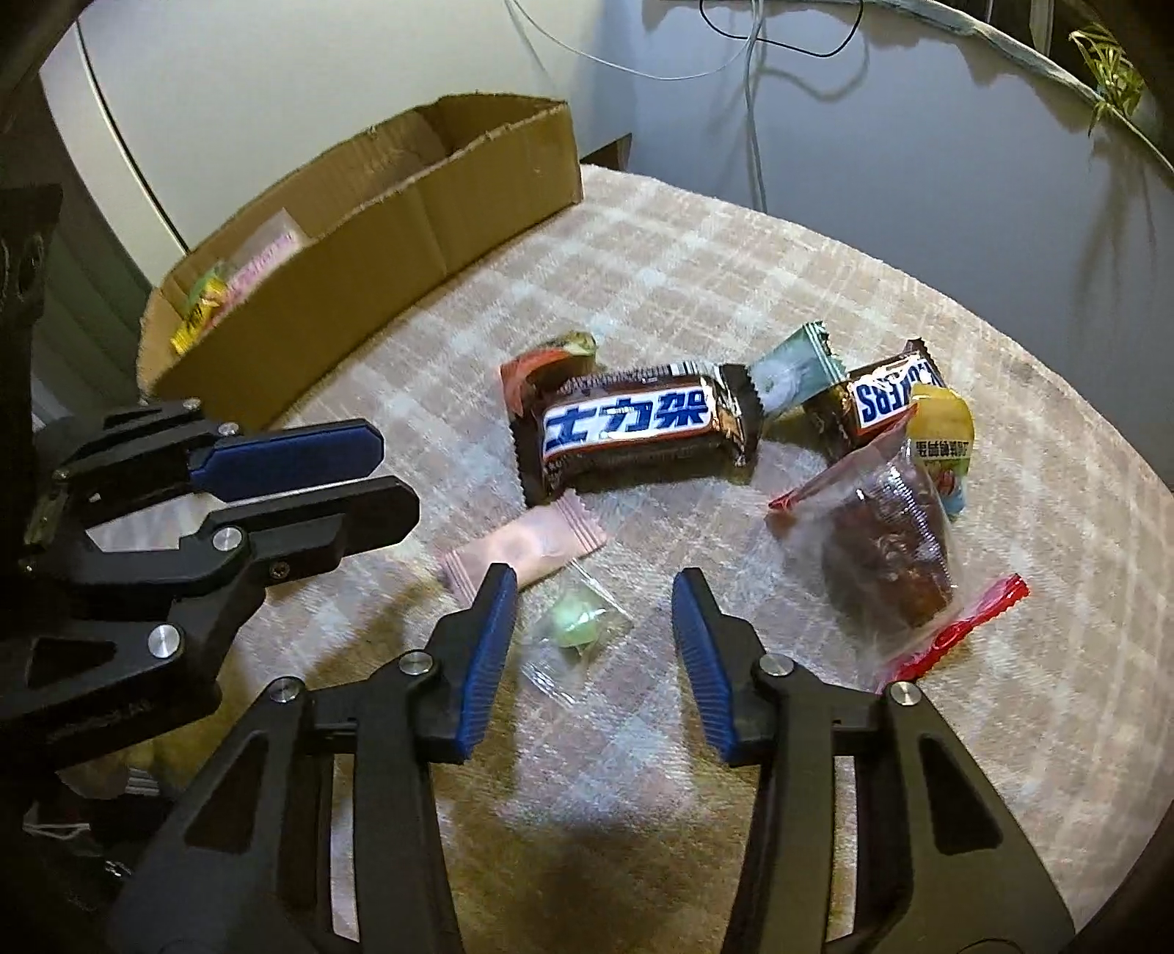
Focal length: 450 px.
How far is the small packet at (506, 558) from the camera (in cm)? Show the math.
Physical size ≈ 5.0 cm
Edges: (450, 587), (591, 515)
Apparent size = √((591 - 450)² + (587 - 515)²) = 158 px
Depth = focal length × physical size / apparent size = 450 × 5.0 / 158 = 14.2 cm
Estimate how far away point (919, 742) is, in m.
0.05
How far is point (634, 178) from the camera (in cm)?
24.6
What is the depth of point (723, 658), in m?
0.08
